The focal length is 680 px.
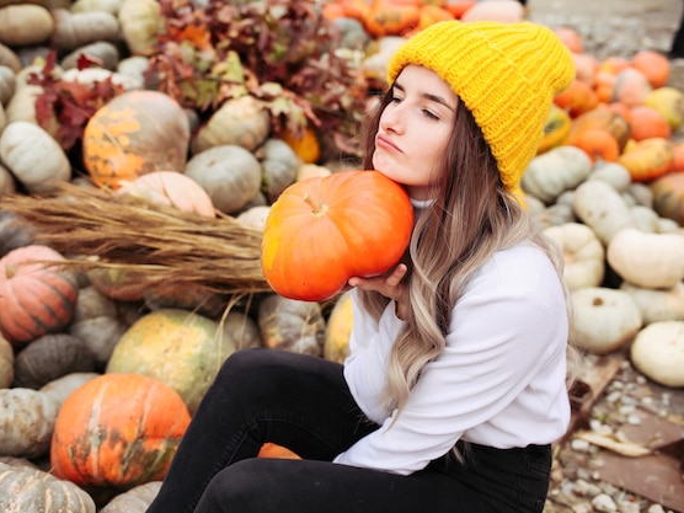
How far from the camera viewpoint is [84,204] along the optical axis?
3226 millimetres

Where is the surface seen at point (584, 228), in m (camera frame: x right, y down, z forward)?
(1.56, -0.18, 4.35)

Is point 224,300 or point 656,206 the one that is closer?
point 224,300

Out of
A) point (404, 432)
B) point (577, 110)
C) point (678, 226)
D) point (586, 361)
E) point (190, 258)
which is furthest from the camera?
point (577, 110)

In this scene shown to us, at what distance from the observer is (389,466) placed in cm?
172

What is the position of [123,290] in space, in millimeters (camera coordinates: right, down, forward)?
(-1024, 162, 3168)

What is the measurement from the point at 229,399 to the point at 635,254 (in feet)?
9.73

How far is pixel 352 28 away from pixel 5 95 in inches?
137

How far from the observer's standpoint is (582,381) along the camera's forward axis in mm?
3313

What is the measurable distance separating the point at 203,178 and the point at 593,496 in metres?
2.55

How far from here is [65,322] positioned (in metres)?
3.17

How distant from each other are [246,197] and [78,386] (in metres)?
1.53

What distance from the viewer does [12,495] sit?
6.51ft

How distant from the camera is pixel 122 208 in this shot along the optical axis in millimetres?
3172

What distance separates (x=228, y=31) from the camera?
471 centimetres

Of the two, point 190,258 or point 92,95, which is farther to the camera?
point 92,95

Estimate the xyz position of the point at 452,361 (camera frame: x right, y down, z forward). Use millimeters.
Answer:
(269, 256, 1655)

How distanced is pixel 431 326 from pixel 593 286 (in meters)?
2.91

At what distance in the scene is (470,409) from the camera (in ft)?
5.41

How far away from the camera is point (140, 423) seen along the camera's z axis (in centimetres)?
246

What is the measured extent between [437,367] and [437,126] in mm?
612

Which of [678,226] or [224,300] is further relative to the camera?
[678,226]

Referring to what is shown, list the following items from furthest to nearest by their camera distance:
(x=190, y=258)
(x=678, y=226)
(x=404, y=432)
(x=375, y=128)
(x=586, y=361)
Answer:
(x=678, y=226) → (x=586, y=361) → (x=190, y=258) → (x=375, y=128) → (x=404, y=432)
